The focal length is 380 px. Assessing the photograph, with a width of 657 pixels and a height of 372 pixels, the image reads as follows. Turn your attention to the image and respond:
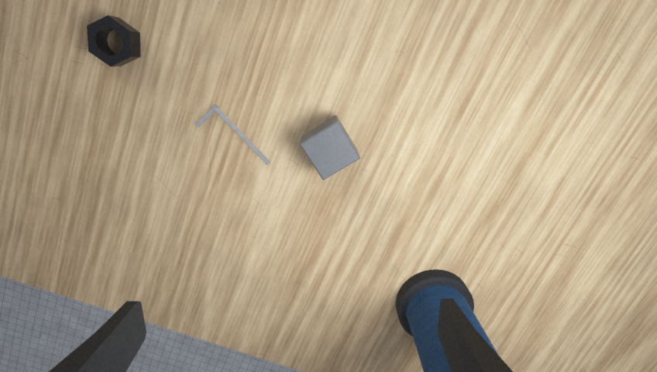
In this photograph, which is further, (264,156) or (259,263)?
(259,263)

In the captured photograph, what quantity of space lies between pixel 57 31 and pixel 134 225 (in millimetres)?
207

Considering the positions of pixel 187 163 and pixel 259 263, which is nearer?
pixel 187 163

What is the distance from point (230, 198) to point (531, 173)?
1.086 ft

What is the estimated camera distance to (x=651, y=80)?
15.36 inches

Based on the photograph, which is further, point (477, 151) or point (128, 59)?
point (477, 151)

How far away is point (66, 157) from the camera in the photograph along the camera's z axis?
406 millimetres

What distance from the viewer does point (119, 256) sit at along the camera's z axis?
17.46 inches

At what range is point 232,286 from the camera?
0.46m

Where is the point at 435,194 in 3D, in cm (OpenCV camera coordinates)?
(11.9, 1.0, 42.6)

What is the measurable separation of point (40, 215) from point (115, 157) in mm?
115

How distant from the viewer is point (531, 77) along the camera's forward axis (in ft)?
1.27

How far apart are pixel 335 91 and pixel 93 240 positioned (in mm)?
320

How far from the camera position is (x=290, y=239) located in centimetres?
44.0

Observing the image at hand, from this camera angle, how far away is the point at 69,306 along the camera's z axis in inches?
54.94

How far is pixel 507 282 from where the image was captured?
0.46 metres

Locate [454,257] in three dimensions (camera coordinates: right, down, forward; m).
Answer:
(0.148, 0.084, 0.451)
